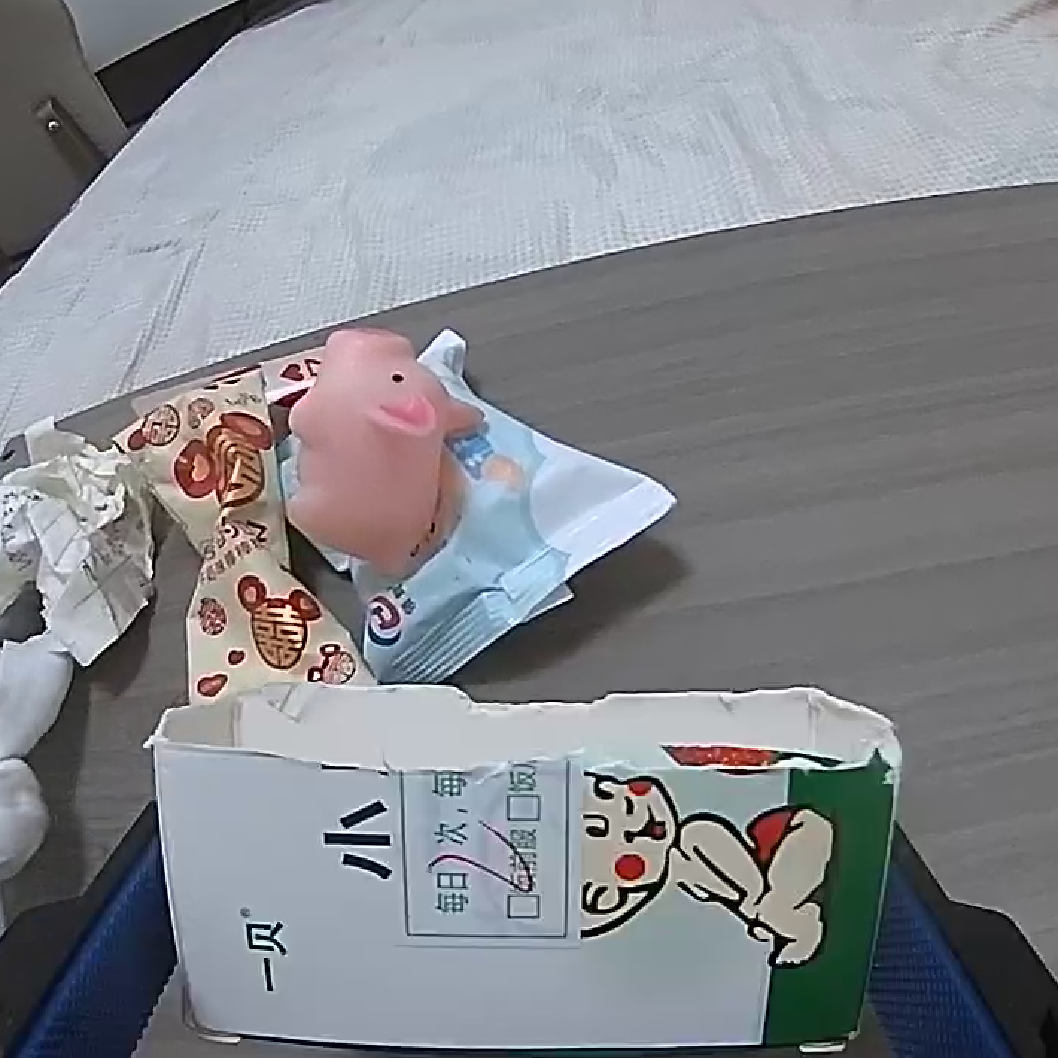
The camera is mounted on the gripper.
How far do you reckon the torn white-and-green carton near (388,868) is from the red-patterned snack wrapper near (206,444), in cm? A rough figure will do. 17
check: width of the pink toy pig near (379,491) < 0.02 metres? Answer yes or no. no
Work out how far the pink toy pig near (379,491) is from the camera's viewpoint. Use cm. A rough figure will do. 18
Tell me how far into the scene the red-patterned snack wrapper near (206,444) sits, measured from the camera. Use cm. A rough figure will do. 23
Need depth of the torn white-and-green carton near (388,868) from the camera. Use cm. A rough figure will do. 9
